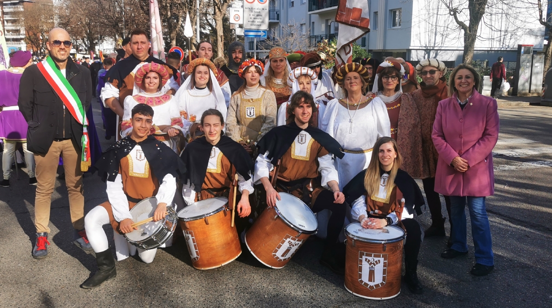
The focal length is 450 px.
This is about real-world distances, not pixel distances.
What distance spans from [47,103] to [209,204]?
203 cm

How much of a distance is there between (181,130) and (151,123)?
0.74 meters

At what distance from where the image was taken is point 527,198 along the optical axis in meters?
6.54

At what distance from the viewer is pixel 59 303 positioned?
147 inches

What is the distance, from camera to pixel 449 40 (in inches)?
1203

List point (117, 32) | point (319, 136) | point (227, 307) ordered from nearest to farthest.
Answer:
point (227, 307) → point (319, 136) → point (117, 32)

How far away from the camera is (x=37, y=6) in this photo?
236 ft

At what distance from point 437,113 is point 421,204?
100cm

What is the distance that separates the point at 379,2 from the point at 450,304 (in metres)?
29.2

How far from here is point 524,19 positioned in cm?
3219

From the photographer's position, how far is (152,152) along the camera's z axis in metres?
4.30

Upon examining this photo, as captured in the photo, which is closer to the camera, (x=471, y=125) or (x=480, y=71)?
(x=471, y=125)

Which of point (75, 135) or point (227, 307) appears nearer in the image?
point (227, 307)

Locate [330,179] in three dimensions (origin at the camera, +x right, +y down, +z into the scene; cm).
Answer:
(55, 25, 449)

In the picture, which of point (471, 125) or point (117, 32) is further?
point (117, 32)

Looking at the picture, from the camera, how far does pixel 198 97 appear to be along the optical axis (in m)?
5.55

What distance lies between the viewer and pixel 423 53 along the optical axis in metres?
29.8

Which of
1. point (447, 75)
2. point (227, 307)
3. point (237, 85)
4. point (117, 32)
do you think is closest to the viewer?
point (227, 307)

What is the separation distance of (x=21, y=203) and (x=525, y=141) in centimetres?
1072

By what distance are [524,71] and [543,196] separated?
17.4 m

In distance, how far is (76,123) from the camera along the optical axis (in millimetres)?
4816

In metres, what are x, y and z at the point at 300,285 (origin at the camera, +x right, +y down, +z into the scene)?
(0.22, 1.17, 4.04)

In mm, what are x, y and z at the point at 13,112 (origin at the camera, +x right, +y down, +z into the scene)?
(-4268, -676, 7344)
